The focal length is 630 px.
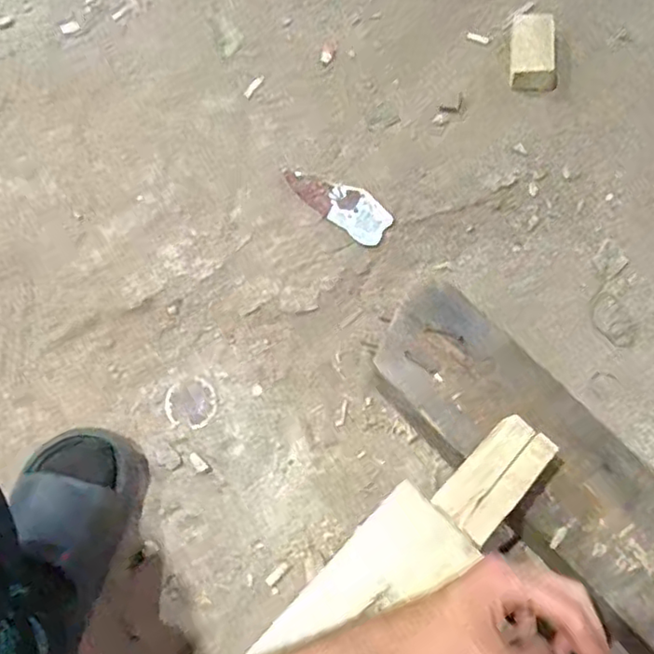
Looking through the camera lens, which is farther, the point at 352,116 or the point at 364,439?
the point at 352,116

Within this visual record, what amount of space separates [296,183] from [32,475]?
1.372 feet

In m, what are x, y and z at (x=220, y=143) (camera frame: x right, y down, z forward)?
(-0.131, -0.226, 0.778)

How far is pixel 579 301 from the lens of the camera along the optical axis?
2.282 ft

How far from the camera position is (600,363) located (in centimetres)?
66.8

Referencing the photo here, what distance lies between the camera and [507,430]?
526mm

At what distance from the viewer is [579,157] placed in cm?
74.4

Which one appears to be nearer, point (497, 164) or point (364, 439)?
point (364, 439)

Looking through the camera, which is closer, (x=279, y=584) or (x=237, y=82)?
(x=279, y=584)

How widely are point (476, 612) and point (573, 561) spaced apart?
7.68 inches

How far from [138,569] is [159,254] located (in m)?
0.333

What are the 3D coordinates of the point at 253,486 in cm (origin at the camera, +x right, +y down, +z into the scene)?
(-7.4, 16.2, 64.0)

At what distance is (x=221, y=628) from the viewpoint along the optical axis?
58.6cm

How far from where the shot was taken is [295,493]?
63.4cm

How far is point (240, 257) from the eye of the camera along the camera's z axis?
713 millimetres

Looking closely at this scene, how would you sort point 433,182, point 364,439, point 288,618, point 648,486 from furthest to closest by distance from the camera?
point 433,182
point 364,439
point 648,486
point 288,618

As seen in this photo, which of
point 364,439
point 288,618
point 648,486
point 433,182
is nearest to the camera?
point 288,618

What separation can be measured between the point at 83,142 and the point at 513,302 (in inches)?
21.64

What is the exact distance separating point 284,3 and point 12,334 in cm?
54.5

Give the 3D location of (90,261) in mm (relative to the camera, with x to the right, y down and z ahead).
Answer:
(-267, -74, 716)

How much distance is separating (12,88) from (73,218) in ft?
0.691

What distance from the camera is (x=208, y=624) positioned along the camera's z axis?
1.926 ft

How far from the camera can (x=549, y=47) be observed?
2.592ft
